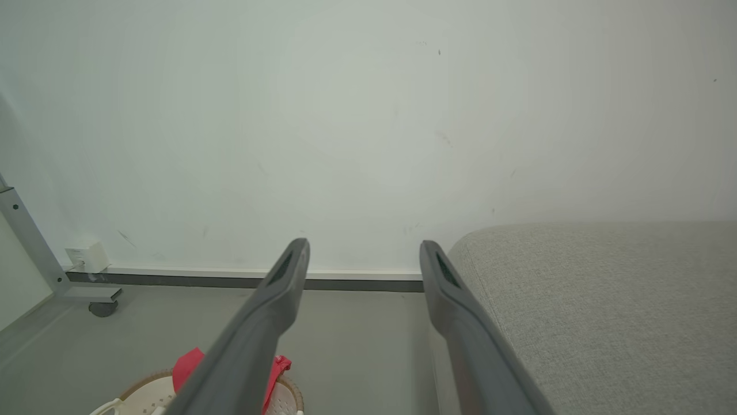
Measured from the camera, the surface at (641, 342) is 224 mm away.
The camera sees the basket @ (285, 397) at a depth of 433 mm.
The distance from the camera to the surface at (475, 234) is 451 mm.
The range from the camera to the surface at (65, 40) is 571 mm.
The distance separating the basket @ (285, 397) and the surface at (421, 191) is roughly 499 mm.
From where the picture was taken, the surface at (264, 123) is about 629 mm away.
